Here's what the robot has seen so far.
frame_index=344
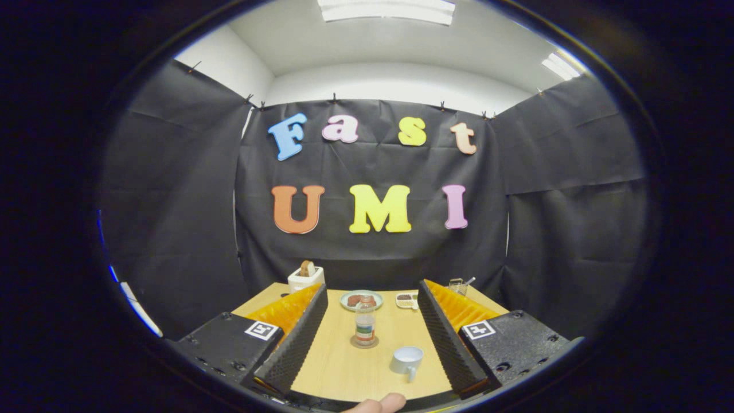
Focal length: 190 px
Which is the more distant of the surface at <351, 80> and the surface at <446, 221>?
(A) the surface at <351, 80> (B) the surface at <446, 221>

(A) the surface at <351, 80>

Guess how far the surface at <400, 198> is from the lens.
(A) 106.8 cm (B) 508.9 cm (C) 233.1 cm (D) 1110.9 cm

(A) 106.8 cm

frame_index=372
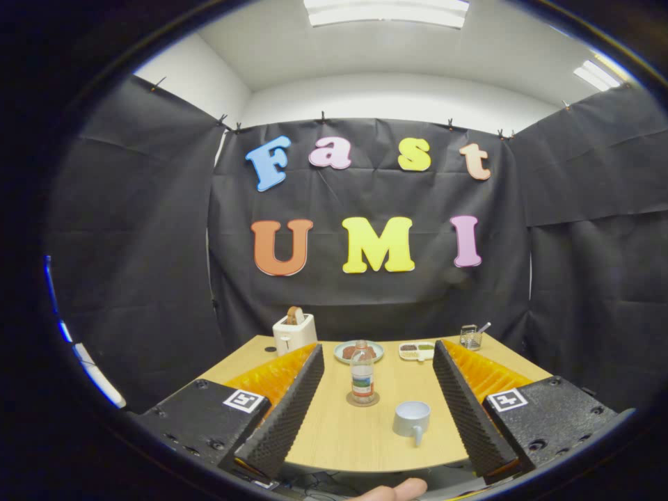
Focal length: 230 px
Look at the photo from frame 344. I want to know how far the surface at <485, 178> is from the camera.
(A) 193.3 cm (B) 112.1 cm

(B) 112.1 cm

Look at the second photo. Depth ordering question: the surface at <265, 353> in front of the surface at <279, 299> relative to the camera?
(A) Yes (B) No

(A) Yes

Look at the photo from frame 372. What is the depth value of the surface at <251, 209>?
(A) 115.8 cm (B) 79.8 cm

(A) 115.8 cm

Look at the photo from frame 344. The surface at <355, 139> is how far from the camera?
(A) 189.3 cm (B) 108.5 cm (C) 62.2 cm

(B) 108.5 cm

